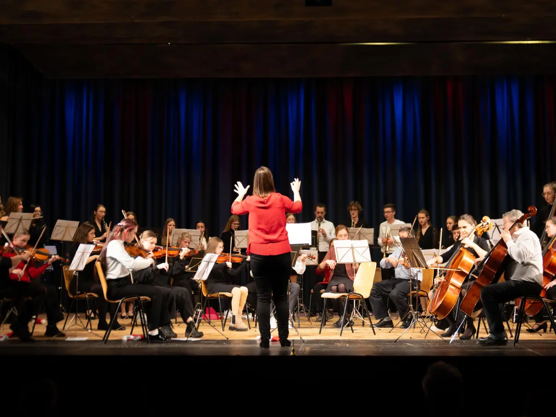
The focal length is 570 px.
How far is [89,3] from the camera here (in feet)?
23.7

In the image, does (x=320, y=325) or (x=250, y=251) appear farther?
(x=320, y=325)

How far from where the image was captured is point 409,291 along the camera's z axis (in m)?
6.88

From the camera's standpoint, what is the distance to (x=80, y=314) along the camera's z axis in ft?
29.8

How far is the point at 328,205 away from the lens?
10.1 meters

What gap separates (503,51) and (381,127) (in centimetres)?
235

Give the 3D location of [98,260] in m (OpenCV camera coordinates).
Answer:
(-1.69, 0.49, 5.51)

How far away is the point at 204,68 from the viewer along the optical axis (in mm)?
9734

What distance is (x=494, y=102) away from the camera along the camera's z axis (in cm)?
995

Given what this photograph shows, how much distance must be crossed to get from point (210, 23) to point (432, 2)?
305 cm

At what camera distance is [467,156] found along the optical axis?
984 cm

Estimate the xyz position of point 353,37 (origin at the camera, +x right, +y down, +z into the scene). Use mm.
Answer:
(1107, -2514, 8381)

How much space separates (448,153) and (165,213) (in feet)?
16.7

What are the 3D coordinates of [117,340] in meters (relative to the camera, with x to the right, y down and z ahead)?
(-1.51, 1.25, 5.50)

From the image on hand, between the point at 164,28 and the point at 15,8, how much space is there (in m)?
1.87

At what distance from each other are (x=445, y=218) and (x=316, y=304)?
3.20 m

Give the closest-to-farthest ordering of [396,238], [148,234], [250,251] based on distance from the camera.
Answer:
[250,251]
[148,234]
[396,238]

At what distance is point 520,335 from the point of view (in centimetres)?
590

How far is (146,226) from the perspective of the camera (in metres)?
10.1

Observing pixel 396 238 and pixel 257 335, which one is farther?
pixel 396 238

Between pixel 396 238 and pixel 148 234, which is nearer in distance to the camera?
pixel 148 234

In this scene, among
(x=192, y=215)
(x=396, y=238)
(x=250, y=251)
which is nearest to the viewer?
(x=250, y=251)

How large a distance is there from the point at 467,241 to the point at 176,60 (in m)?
6.15
